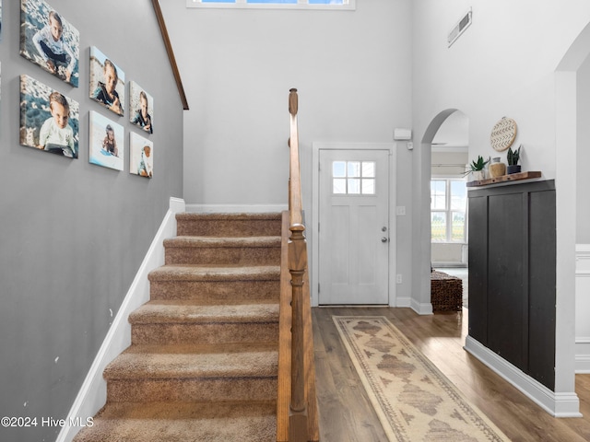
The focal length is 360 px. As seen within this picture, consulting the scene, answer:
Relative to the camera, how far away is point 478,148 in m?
3.03

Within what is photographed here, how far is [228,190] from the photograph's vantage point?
14.4 feet

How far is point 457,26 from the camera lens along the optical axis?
11.1ft

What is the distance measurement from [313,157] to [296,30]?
1.56m

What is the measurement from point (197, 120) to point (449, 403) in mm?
3796

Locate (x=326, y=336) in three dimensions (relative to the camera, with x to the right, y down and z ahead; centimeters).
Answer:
(30, 110, 346)

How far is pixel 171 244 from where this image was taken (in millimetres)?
2619

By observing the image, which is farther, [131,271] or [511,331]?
[511,331]

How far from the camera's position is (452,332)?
364cm

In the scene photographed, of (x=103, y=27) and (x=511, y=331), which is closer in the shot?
(x=103, y=27)

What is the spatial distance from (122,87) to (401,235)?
11.6 ft

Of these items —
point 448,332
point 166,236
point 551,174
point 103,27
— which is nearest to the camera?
point 103,27

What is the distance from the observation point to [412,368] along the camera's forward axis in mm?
2773

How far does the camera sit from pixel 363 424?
6.73 ft

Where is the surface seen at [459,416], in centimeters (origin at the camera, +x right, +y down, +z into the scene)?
(96, 114, 212)

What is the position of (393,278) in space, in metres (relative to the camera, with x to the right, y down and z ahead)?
(1.23, 0.72, 4.55)

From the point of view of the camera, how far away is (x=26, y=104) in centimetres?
129

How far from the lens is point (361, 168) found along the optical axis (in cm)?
456

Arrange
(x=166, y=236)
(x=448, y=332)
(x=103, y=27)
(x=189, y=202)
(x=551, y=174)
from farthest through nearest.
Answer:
(x=189, y=202) > (x=448, y=332) > (x=166, y=236) > (x=551, y=174) > (x=103, y=27)

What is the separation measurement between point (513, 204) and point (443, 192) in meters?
6.21

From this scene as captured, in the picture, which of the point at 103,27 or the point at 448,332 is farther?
the point at 448,332

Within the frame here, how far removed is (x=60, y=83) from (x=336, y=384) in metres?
2.34

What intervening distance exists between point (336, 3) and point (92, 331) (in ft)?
14.7
